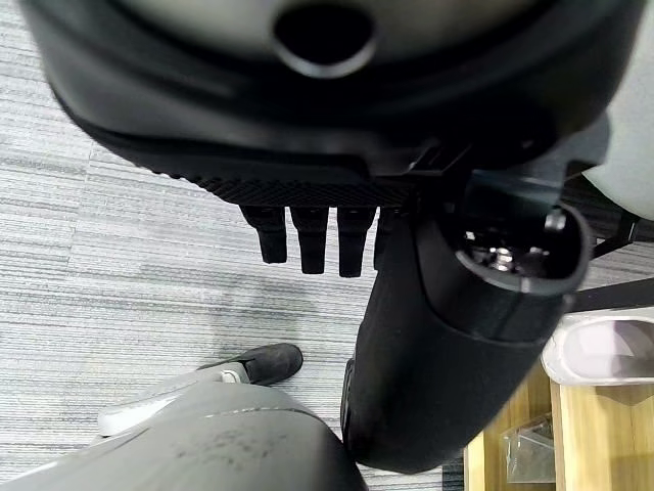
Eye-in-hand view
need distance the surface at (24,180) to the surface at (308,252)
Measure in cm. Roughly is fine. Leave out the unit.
61
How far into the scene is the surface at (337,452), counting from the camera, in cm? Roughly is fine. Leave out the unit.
9
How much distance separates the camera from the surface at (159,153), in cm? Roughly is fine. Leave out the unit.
6
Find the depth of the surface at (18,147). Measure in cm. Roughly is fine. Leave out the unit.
50
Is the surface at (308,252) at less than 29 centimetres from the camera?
yes
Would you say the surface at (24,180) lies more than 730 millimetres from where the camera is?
no
